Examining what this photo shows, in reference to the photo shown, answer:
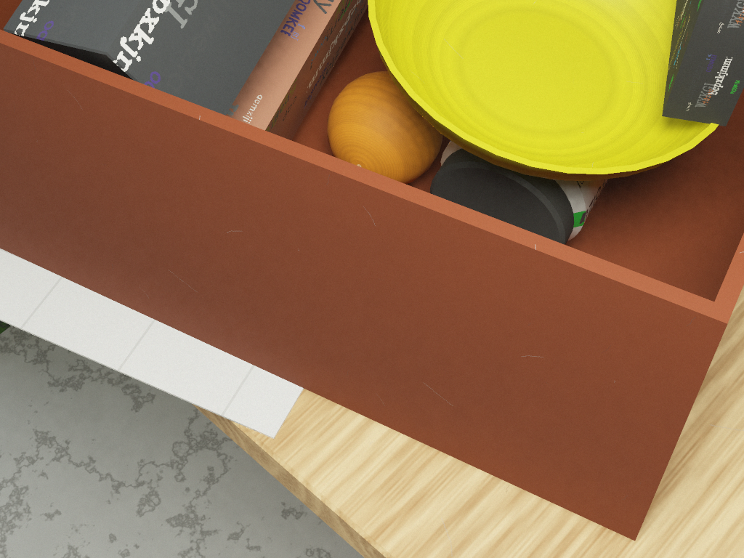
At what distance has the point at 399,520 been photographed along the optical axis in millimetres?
473

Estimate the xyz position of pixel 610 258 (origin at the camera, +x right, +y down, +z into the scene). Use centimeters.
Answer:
(12.2, -1.1, 54.8)

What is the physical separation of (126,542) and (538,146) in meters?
0.830

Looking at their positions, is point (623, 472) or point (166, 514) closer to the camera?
point (623, 472)

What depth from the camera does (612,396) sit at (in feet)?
1.266

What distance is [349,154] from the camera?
0.548 metres

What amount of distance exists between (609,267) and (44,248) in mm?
313

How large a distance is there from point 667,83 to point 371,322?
0.167 metres

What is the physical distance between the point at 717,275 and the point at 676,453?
0.338 feet

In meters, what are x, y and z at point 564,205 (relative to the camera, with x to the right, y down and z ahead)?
(0.090, -0.034, 0.496)

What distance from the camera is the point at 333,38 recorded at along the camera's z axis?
55.6 centimetres

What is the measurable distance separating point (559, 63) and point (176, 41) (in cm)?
19.1

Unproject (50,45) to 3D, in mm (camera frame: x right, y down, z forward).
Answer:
(-128, -93, 426)

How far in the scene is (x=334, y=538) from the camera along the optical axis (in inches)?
45.42

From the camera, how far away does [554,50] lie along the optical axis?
51.7cm

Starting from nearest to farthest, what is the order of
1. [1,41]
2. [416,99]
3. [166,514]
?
[1,41] < [416,99] < [166,514]

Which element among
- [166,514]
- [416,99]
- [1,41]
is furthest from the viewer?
[166,514]

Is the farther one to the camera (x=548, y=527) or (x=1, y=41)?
(x=548, y=527)

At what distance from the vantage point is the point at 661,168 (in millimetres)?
582

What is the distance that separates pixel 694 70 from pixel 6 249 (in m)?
0.357

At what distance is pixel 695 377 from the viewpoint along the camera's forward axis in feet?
1.157

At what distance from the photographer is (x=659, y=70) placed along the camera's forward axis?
511mm

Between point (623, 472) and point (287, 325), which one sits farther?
point (287, 325)
